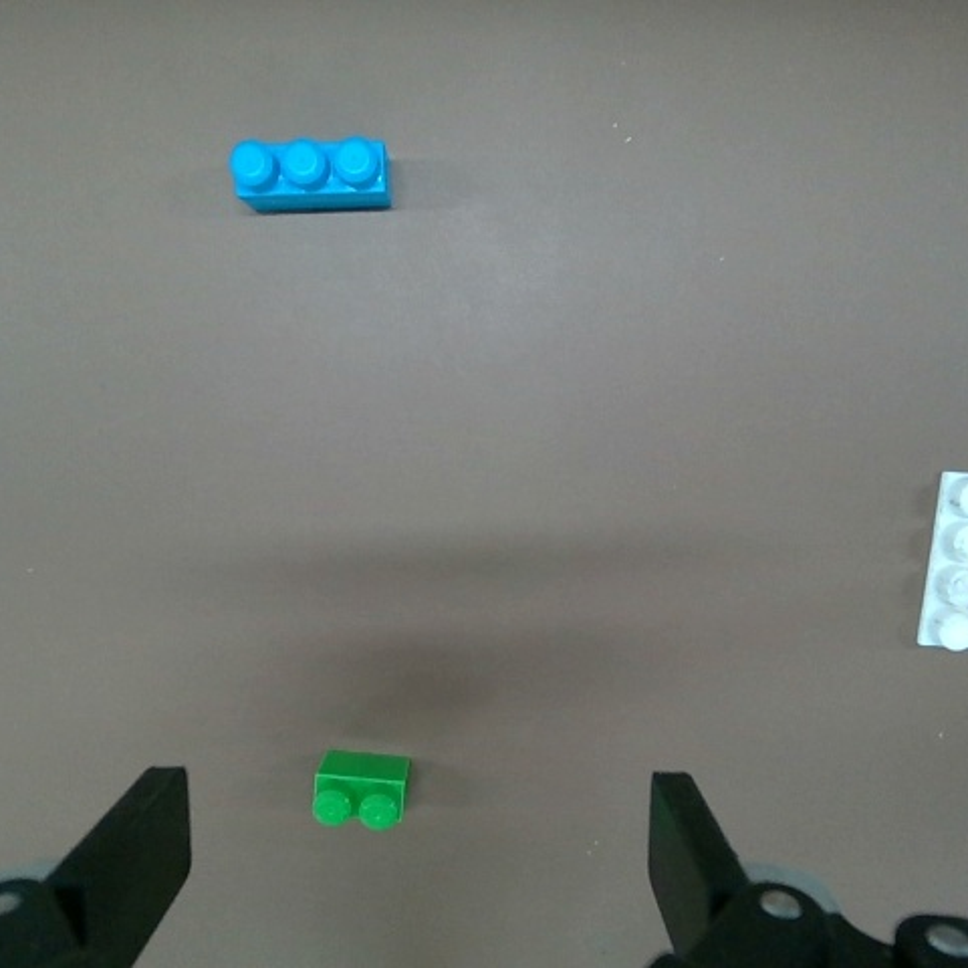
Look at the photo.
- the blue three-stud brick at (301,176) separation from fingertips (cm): 41
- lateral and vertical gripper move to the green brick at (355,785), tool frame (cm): left: 7 / down: 17
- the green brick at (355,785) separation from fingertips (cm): 41
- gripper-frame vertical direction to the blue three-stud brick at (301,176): up
